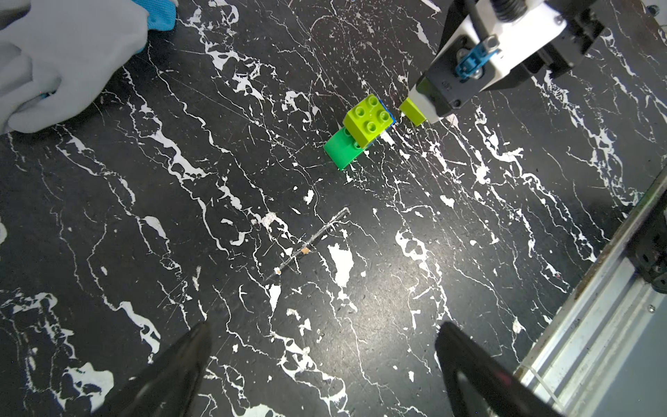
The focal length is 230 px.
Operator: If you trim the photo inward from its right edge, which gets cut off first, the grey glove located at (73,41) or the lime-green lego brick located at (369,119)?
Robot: The lime-green lego brick.
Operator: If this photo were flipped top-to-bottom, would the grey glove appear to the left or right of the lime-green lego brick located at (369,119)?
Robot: Left.
